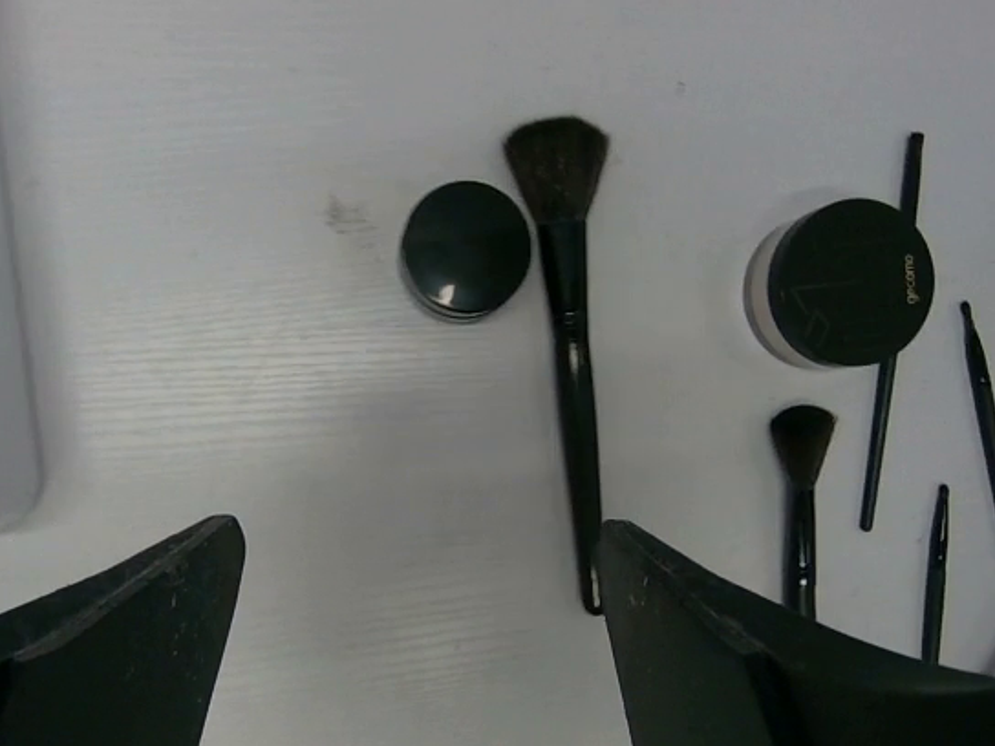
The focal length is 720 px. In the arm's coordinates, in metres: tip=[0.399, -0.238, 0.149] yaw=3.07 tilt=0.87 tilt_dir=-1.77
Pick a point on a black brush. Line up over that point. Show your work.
Black brush: pixel (556, 156)
Spot straight below the gripper: (384, 486)
Offset right in the picture ≈ 0.063 m
Offset up in the picture ≈ 0.124 m
Picture right, in the arm's axes = (cos(yaw), sin(yaw)) = (cos(3.07), sin(3.07)) = (-0.997, 0.072)
Picture up, in the arm's axes = (-sin(yaw), cos(yaw)) = (-0.072, -0.997)
Move = offset right × picture right + offset up × picture up = 0.063 × (-0.997, 0.072) + 0.124 × (-0.072, -0.997) = (-0.072, -0.119) m
Target = tip + move = (0.399, -0.238) + (-0.072, -0.119) = (0.327, -0.357) m
Distance to move = √((-0.072)² + (-0.119)²) = 0.139 m
Lined up already (within 0.02 m)? 0.139 ≥ 0.02, so no
